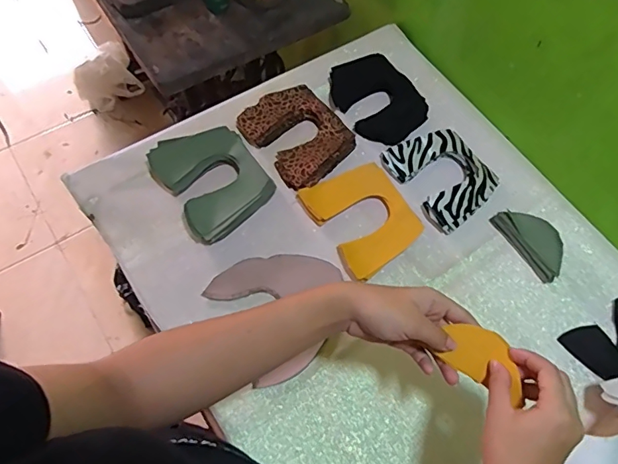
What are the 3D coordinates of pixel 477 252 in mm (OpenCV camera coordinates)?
(246, 29, 677)

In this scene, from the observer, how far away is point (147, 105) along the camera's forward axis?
1723 mm

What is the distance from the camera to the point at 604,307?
64.3 cm

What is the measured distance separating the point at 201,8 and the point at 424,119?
19.25 inches

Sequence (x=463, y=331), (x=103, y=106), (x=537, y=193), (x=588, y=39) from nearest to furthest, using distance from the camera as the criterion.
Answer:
(x=463, y=331) < (x=588, y=39) < (x=537, y=193) < (x=103, y=106)

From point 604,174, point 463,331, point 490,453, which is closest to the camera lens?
point 490,453

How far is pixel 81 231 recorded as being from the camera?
149.6 cm

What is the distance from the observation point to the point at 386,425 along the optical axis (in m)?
0.578

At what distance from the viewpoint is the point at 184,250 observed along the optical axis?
667 millimetres

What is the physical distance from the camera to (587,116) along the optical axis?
2.044ft

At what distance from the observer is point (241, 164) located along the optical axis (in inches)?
27.15

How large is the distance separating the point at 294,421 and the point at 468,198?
38.6 cm

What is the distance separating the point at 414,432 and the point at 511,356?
21.7 centimetres

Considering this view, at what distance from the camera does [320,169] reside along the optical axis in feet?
2.310

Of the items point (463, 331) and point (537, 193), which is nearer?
point (463, 331)

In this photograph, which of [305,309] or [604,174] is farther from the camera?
[604,174]

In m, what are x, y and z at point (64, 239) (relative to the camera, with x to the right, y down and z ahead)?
(-0.734, 0.022, 1.486)

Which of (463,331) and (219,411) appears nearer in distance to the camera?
(463,331)

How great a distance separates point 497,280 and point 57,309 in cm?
121.3

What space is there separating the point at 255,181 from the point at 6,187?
125.6 centimetres

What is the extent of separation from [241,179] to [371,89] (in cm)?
28.2

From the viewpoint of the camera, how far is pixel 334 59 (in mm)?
808

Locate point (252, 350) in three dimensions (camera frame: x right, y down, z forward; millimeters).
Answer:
(-47, 100, 406)
